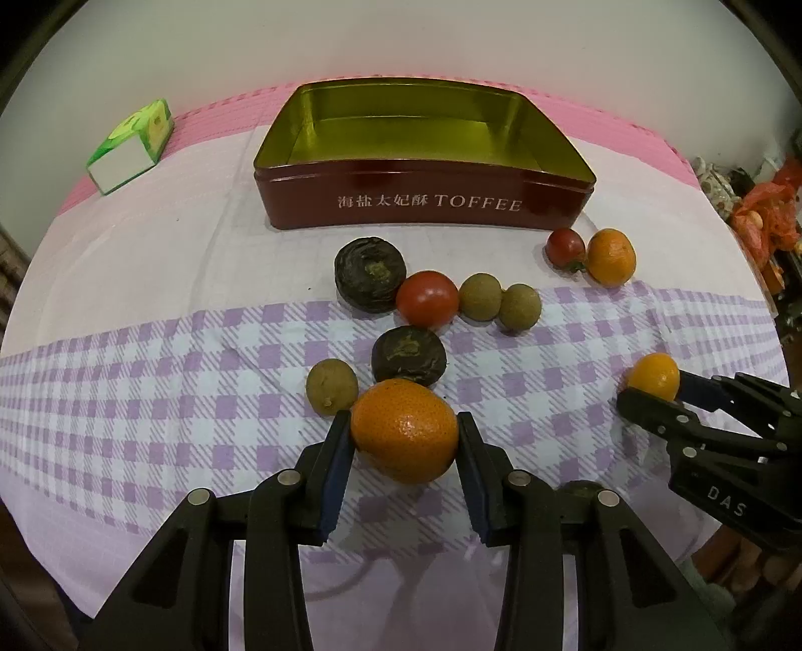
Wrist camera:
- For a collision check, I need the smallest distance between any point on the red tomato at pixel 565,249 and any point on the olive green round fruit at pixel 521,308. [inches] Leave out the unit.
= 1.8
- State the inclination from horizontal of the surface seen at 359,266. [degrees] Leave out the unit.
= 21
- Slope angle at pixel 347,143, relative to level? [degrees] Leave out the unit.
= 0
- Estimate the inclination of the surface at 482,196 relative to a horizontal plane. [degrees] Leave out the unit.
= 87
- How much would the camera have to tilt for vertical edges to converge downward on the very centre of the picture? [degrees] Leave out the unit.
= 27
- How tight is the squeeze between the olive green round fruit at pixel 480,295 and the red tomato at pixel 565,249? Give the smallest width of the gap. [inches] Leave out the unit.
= 2.3
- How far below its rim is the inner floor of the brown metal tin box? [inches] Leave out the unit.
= 1.9
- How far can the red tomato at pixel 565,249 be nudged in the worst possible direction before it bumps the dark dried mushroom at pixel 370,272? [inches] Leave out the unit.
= 4.0
